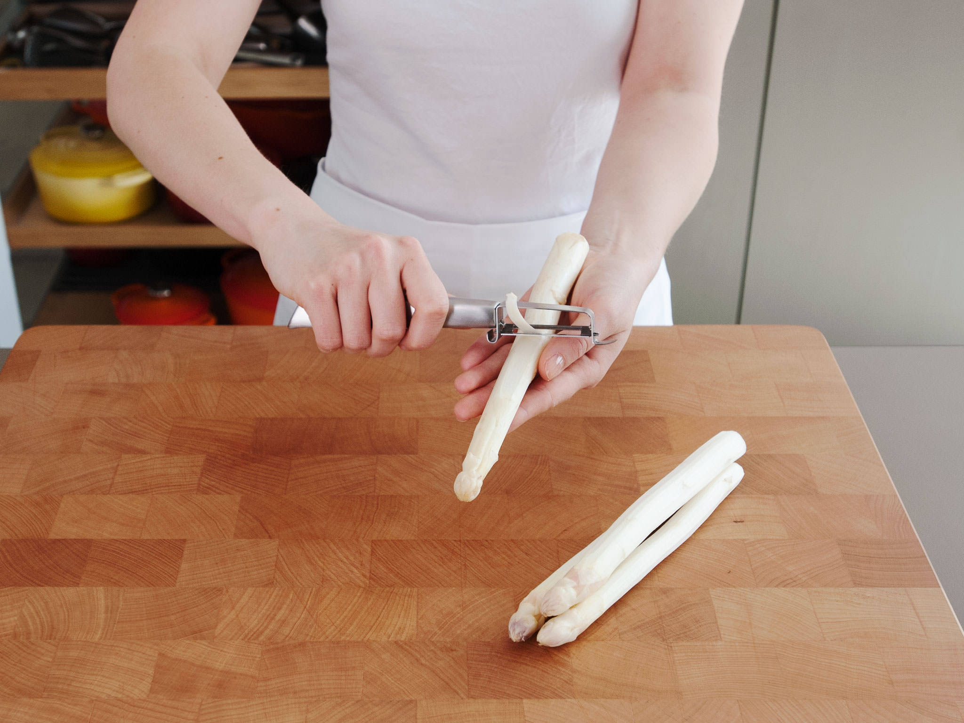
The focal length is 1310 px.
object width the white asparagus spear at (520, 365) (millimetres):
21
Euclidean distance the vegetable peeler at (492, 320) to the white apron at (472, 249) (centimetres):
21.5
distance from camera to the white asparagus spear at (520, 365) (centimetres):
92.6
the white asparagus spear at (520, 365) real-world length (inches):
8.1
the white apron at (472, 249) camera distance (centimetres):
112.6
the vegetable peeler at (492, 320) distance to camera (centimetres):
92.3
